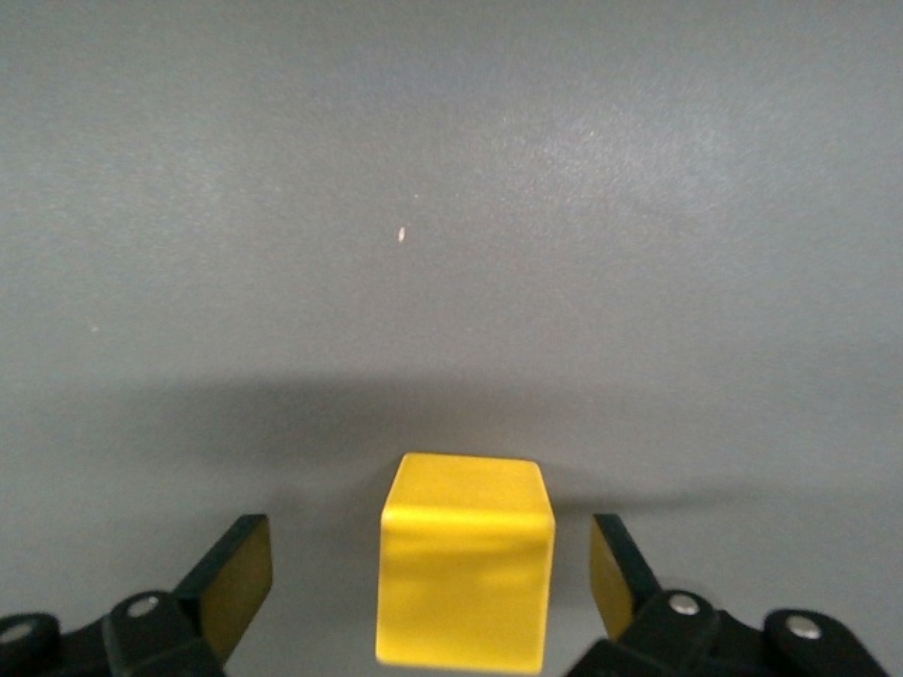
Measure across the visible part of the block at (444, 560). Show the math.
Actual span: about 4.8 cm
Edges: (380, 556), (551, 569)
Apparent span = sqrt((551 - 380)^2 + (569 - 556)^2) = 171 px
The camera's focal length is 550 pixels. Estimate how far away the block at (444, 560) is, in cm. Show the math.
Depth = focal length * actual span / apparent span = 550 * 4.8 / 171 = 15.4 cm
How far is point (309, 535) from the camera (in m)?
0.20
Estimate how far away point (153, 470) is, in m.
0.20
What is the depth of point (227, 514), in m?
0.20
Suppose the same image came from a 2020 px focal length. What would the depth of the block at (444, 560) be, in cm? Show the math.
Depth = focal length * actual span / apparent span = 2020 * 4.8 / 171 = 56.7 cm
